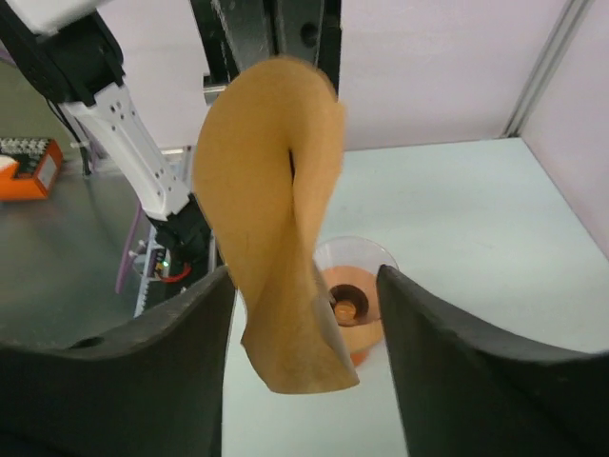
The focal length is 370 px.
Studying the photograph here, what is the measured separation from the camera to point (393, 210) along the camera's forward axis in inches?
29.81

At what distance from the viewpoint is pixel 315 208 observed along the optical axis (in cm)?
10.4

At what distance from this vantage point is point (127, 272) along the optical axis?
0.68 metres

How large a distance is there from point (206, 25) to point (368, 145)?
805mm

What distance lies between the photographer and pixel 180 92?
2.566 feet

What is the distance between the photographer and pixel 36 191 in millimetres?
773

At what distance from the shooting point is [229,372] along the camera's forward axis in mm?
569

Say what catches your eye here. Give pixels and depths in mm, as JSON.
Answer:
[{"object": "filter", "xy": [271, 219], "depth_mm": 108}]

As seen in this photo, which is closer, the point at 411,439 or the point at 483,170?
the point at 411,439

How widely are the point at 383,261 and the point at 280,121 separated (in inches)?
15.20

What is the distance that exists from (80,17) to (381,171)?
60.4cm

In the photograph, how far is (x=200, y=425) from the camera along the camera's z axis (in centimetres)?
10.3

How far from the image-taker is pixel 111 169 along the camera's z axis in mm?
844

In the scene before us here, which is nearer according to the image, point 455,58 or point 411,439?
point 411,439

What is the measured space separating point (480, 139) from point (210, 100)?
3.009 feet

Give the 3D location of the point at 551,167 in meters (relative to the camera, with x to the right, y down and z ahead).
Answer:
(0.538, -0.141, 0.816)

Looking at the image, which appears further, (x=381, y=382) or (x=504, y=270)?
(x=504, y=270)

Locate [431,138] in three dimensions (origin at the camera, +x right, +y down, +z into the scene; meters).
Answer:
(0.315, -0.236, 0.950)
